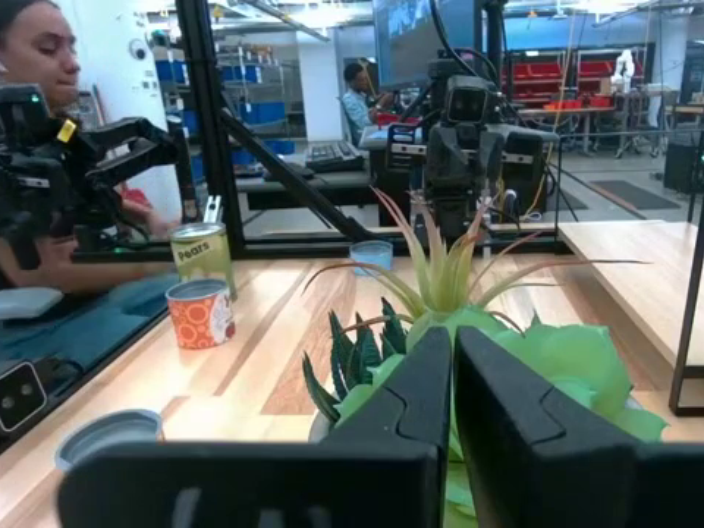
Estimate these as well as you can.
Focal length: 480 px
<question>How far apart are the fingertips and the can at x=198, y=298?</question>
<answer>The distance from the fingertips to the can at x=198, y=298 is 44.2 centimetres.</answer>
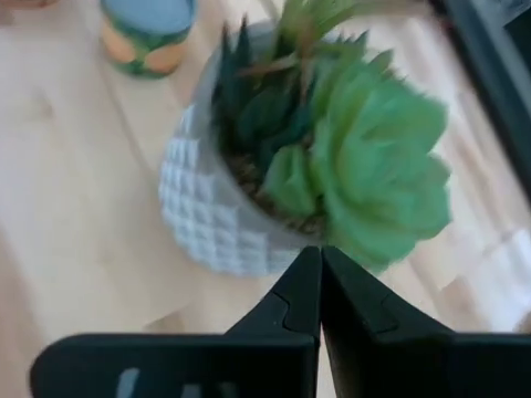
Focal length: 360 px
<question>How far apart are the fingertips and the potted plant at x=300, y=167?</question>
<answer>The distance from the fingertips to the potted plant at x=300, y=167 is 4.5 centimetres.</answer>
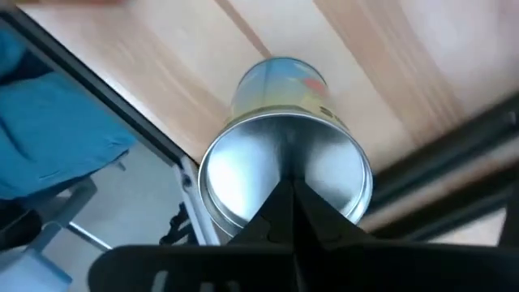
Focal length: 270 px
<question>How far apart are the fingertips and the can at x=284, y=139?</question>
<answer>The distance from the fingertips to the can at x=284, y=139 is 2.3 centimetres.</answer>
